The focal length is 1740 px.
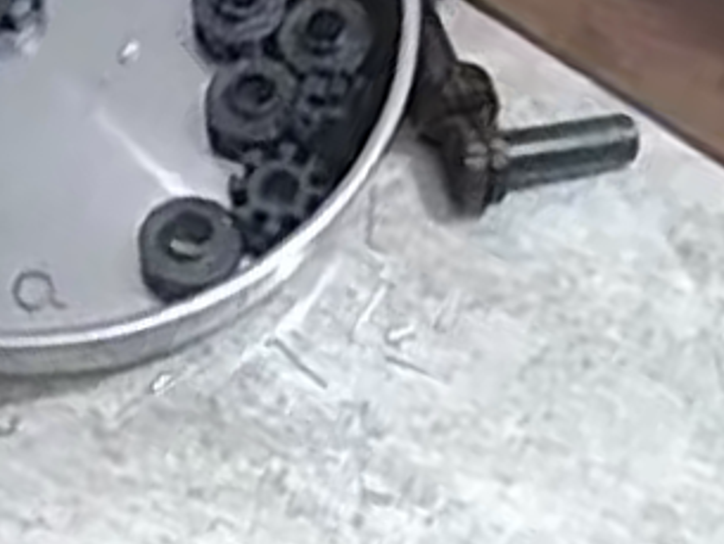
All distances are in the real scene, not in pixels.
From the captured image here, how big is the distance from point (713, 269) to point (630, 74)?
43 millimetres

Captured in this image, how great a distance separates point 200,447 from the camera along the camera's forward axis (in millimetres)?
319

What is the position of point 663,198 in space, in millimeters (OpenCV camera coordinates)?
(60, -15, 344)

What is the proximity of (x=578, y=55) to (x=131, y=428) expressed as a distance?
0.117 metres

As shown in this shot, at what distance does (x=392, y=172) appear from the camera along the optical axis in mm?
344

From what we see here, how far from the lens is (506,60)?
0.354 metres

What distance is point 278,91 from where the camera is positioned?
0.337 m

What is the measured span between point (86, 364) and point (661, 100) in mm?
124

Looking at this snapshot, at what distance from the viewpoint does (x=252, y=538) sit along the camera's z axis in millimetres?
313

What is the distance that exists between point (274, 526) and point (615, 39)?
0.387 feet

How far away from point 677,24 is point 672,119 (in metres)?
0.019

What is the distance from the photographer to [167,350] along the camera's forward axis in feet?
1.065

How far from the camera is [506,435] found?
0.322m

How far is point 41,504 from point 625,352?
111 millimetres

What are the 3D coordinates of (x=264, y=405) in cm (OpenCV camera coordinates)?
(-1.8, 2.4, 32.2)

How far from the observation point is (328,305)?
331 millimetres

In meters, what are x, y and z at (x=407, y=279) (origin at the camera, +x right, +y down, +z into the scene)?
(0.009, 0.001, 0.335)

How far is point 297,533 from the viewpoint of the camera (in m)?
0.313
